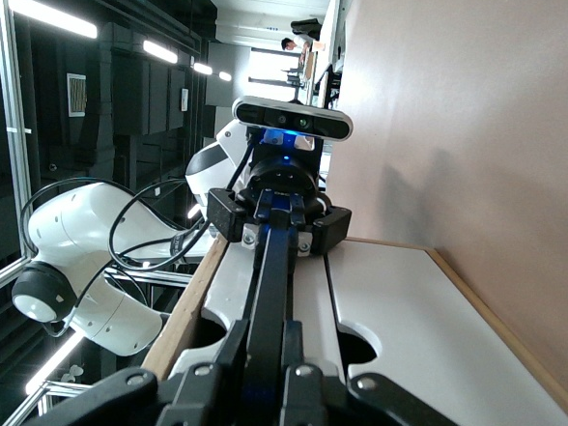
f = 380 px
Query: Tell me whether the surface at column 206, row 270 is closer to the camera than the surface at column 184, row 276.
Result: Yes
Query: Tell me whether the surface at column 516, row 77 is closer to the camera than the surface at column 382, row 262.
Result: Yes
Query: Tell me whether the surface at column 222, row 142 is closer to the camera than the surface at column 520, row 101.
Result: No
Query: I'm wondering how far the surface at column 382, row 262 is from the surface at column 516, row 77. (in millimetres)
Result: 167 millimeters
Query: Between the surface at column 184, row 276 and the surface at column 222, row 142, what's the distance? (in millimetres)
Result: 1175 millimeters
Query: I'd like the distance from the camera to the surface at column 454, row 237. (in millimetres)
Result: 322 millimeters
Query: Estimate, in the real 3D scene, the distance from the surface at column 520, row 101 to the surface at column 206, row 270. (in millimetres)
Result: 243 millimeters
